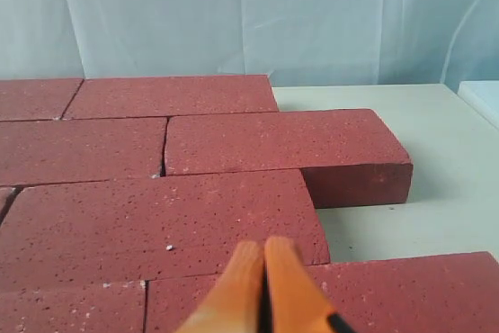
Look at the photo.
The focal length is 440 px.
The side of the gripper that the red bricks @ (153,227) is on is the left.
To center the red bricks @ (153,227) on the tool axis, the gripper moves 3.3in to the left and 3.7in down.
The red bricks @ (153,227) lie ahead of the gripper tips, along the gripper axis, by 7.6in.
